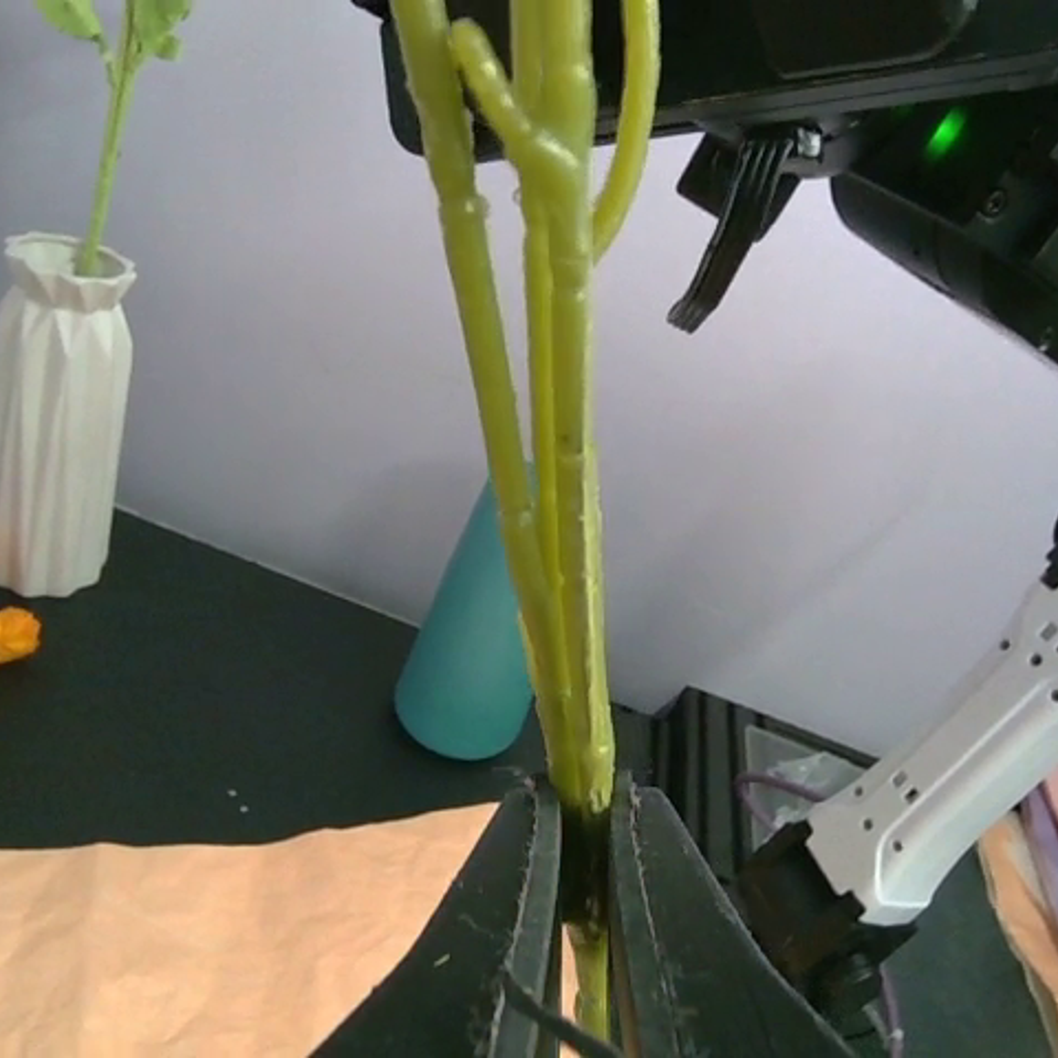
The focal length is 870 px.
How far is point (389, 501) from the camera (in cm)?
76.1
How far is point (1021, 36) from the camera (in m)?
0.10
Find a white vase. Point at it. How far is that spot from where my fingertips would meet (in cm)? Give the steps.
Where the fingertips would meet: at (584, 833), depth ~ 9.6 cm
White vase: at (62, 351), depth ~ 51.8 cm
Forward = object depth - fingertip depth = 51.8 - 9.6 = 42.2 cm
Right of the fingertips ~ -31.3 cm
Down from the fingertips ~ -14.4 cm
Total distance = sqrt(forward**2 + right**2 + down**2) = sqrt(42.2**2 + (-31.3)**2 + (-14.4)**2) = 54.5 cm
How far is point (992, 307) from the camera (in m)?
0.21
